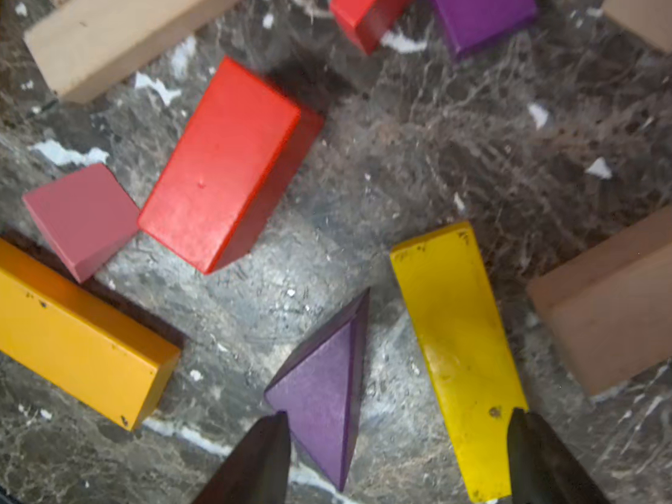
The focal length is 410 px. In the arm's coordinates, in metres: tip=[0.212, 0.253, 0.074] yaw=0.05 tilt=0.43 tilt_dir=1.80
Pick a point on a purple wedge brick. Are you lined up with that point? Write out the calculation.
Purple wedge brick: at (326, 387)
Going straight down, the gripper lands at: (408, 340)
Offset right in the image: about -0.025 m
Offset up in the image: about -0.005 m
Image right, in the arm's axes = (cos(yaw), sin(yaw)) = (cos(0.05), sin(0.05)) = (0.999, 0.050)
Image up, in the arm's axes = (-sin(yaw), cos(yaw)) = (-0.050, 0.999)
Move = offset right * image right + offset up * image up = -0.025 * (0.999, 0.050) + (-0.005) * (-0.050, 0.999) = (-0.025, -0.006) m
New position = tip + move = (0.212, 0.253) + (-0.025, -0.006) = (0.187, 0.247) m
Length of the move = sqrt((-0.025)^2 + (-0.006)^2) = 0.026 m
Lined up (within 0.02 m)? 0.026 >= 0.02, so no
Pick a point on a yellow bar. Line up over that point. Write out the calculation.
Yellow bar: at (457, 349)
Going straight down, the gripper lands at: (408, 340)
Offset right in the image: about 0.017 m
Offset up in the image: about 0.003 m
Image right, in the arm's axes = (cos(yaw), sin(yaw)) = (cos(0.05), sin(0.05)) = (0.999, 0.050)
Image up, in the arm's axes = (-sin(yaw), cos(yaw)) = (-0.050, 0.999)
Move = offset right * image right + offset up * image up = 0.017 * (0.999, 0.050) + 0.003 * (-0.050, 0.999) = (0.017, 0.004) m
New position = tip + move = (0.212, 0.253) + (0.017, 0.004) = (0.229, 0.257) m
Length of the move = sqrt(0.017^2 + 0.004^2) = 0.017 m
Already lined up (within 0.02 m)? 0.017 < 0.02, so yes
